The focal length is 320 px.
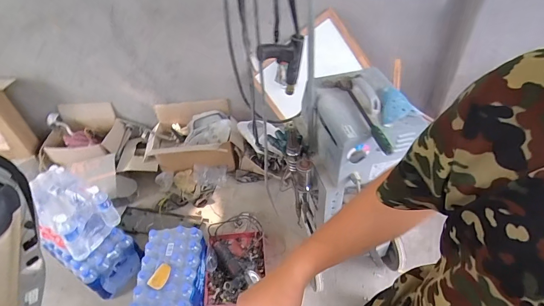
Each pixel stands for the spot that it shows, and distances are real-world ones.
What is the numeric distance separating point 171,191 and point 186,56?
72.2 cm

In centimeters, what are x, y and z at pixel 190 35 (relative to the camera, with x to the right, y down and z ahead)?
(-37.7, -54.8, 148.4)

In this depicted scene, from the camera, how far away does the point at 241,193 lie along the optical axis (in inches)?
68.27

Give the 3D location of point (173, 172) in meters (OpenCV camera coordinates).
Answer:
(-0.542, 0.109, 1.754)

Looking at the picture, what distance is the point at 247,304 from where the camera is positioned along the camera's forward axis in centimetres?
41.8

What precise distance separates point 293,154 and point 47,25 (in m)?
1.343

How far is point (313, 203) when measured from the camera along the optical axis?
1.223 metres

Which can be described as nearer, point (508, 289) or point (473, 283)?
point (508, 289)

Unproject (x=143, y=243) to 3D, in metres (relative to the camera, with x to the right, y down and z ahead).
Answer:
(-0.608, 0.425, 1.505)

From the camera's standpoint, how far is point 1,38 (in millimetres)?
1491

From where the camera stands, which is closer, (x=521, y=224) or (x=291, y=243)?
(x=521, y=224)

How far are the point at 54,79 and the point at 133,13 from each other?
58.6 cm

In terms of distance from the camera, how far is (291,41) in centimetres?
87.8

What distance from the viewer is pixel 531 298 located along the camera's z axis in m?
0.195

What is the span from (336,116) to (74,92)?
1482 mm

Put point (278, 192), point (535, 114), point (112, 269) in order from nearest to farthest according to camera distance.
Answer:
point (535, 114) → point (112, 269) → point (278, 192)

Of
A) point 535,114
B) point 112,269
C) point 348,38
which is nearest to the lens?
point 535,114

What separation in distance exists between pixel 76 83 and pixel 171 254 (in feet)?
3.472

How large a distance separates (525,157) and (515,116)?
2.7cm

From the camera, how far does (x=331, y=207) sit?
3.438 feet

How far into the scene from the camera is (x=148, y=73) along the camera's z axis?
165.2 cm

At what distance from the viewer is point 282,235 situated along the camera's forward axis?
1.527 m

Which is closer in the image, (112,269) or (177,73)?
(112,269)
